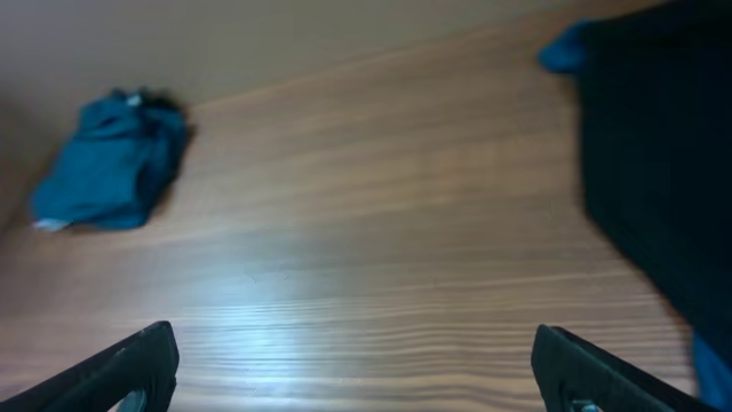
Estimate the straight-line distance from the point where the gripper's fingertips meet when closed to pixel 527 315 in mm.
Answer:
374

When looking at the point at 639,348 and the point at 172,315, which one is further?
the point at 172,315

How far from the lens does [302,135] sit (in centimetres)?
69.8

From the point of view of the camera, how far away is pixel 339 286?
50.1 cm

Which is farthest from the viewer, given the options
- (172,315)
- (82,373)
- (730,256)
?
(172,315)

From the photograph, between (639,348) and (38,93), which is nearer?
(639,348)

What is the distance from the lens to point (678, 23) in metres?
0.505

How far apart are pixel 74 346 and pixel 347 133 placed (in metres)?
0.566

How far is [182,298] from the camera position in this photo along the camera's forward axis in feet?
1.889

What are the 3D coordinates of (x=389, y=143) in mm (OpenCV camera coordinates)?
(45, -101, 616)

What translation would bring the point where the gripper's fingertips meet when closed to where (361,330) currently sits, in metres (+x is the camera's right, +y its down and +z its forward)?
(0.000, 0.120, 0.364)

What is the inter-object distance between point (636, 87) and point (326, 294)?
49.8 centimetres

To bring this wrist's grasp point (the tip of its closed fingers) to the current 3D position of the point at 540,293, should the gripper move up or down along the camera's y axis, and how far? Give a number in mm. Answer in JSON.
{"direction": "down", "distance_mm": 65}

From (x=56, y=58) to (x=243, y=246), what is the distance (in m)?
0.610

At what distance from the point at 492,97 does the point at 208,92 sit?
0.621 meters

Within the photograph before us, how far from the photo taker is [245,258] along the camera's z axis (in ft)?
1.899

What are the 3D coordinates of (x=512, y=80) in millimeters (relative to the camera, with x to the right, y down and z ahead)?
(246, -203, 604)

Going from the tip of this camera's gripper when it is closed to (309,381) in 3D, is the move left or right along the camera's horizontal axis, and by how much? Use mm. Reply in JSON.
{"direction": "left", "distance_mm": 64}

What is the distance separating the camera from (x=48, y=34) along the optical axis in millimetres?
723

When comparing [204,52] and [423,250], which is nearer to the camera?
[423,250]

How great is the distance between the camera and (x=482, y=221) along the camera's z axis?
1.597 ft

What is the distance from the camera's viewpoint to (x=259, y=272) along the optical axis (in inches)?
21.83

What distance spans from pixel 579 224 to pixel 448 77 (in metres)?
0.345

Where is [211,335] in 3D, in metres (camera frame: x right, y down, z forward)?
(-0.214, 0.185, 0.522)

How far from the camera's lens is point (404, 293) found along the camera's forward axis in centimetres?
46.7

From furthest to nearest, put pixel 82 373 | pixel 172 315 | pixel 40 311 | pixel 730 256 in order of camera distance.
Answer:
pixel 40 311 > pixel 172 315 > pixel 730 256 > pixel 82 373

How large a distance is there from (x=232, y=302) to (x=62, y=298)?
0.374 m
